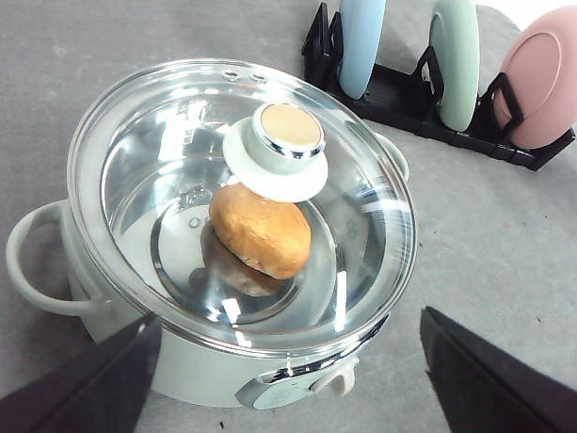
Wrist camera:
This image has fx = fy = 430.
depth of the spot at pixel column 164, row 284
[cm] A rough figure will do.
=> Somewhere near 34 centimetres.
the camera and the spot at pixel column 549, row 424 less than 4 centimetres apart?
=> no
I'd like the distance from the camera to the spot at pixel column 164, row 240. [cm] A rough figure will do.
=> It's roughly 36 centimetres from the lens.
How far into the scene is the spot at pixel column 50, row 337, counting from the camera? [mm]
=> It's 333 millimetres away.
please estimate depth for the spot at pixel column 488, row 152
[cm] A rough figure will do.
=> Approximately 67 centimetres.
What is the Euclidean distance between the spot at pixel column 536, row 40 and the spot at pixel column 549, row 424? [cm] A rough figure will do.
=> My estimate is 68 centimetres.
